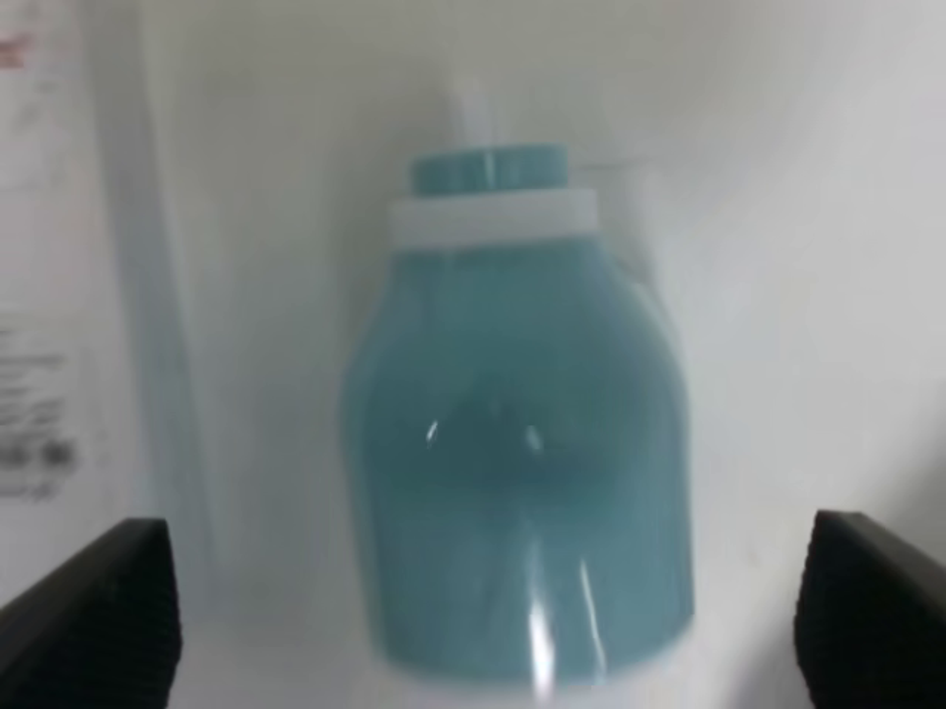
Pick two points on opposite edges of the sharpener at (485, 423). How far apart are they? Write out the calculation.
Physical size ≈ 8.1 cm
Endpoints: (343, 429), (686, 416)
Size in the image = sqrt((686 - 343)^2 + (429 - 416)^2) = 343 px
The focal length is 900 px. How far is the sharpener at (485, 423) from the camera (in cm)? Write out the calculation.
Distance = focal length * physical size / size in the image = 900 * 8.1 / 343 = 21.3 cm
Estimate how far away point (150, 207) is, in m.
0.209
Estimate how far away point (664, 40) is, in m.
0.191
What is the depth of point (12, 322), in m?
0.206
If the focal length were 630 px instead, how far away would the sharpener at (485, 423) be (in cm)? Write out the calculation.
Distance = focal length * physical size / size in the image = 630 * 8.1 / 343 = 14.9 cm
